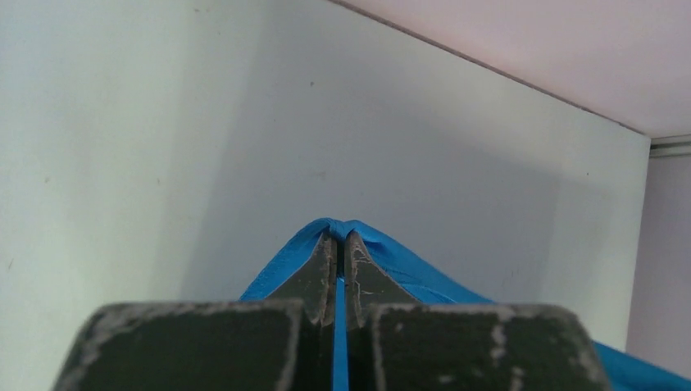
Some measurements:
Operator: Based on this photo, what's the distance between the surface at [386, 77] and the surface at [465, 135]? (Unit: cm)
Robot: 12.4
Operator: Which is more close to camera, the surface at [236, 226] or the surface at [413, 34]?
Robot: surface at [236, 226]
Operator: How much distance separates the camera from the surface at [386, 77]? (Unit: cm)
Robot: 38.6
